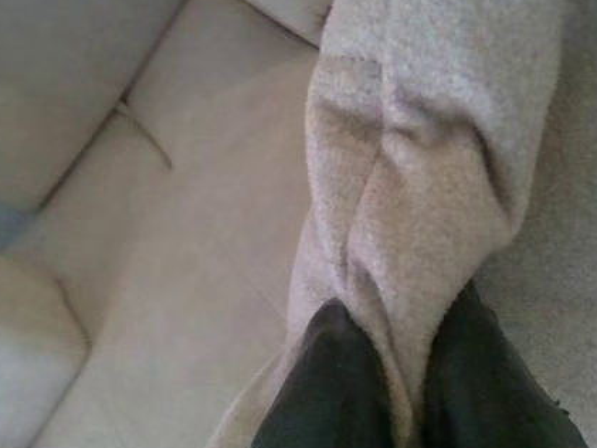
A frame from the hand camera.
Q: Is it more than 5.7 centimetres from the camera to the beige pillow cloth at 430,158? Return a boolean.
A: true
Q: For point 10,308 and point 101,91, which is farther from the camera? Tell me briefly.
A: I'd go with point 101,91.
Q: i need the depth for point 321,176
Tell me briefly.
A: Roughly 8.6 centimetres from the viewpoint.
Q: Does the camera see point 514,302 from a shorter distance than point 98,262? Return a boolean.
A: true
Q: distance camera point 270,44
Tell me briefly.
A: 84.1 centimetres or so.
Q: If I drew a straight line from point 98,262 to the beige pillow cloth at 430,158, how long would it be? Tell me briefly.
A: 93.7 centimetres or so.
